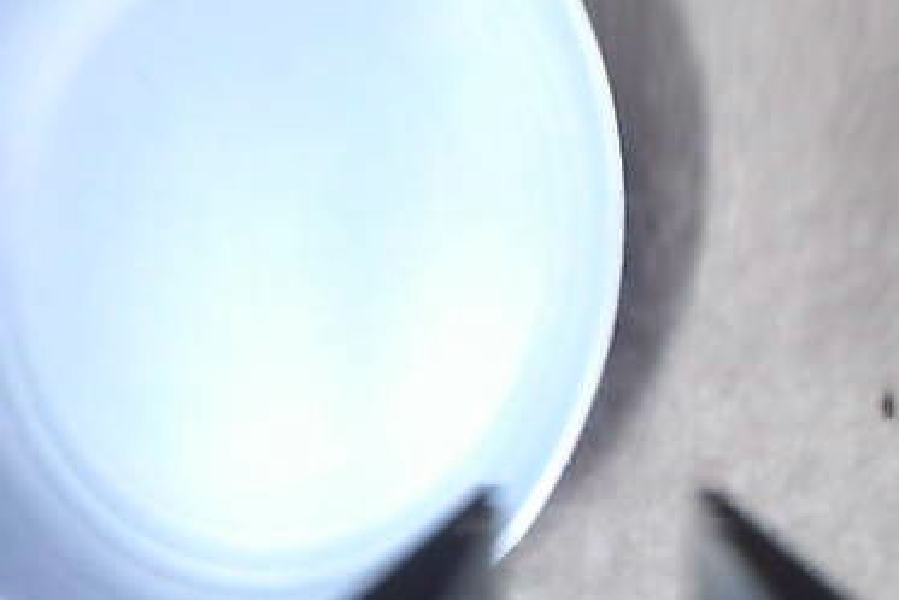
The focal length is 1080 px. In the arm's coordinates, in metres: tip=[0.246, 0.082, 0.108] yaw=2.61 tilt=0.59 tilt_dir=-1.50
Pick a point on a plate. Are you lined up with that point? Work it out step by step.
Plate: at (237, 179)
Where the gripper would land: (773, 506)
Error right in the picture ≈ -0.127 m
Error up in the picture ≈ 0.072 m
Picture right, in the arm's axes = (cos(yaw), sin(yaw)) = (cos(2.61), sin(2.61)) = (-0.862, 0.507)
Picture up, in the arm's axes = (-sin(yaw), cos(yaw)) = (-0.507, -0.862)
Move = error right × picture right + error up × picture up = -0.127 × (-0.862, 0.507) + 0.072 × (-0.507, -0.862) = (0.073, -0.126) m
Goal = tip + move = (0.246, 0.082) + (0.073, -0.126) = (0.319, -0.044) m
Length of the move = √(0.073² + (-0.126)²) = 0.146 m
Lined up (within 0.02 m)? 0.146 ≥ 0.02, so no
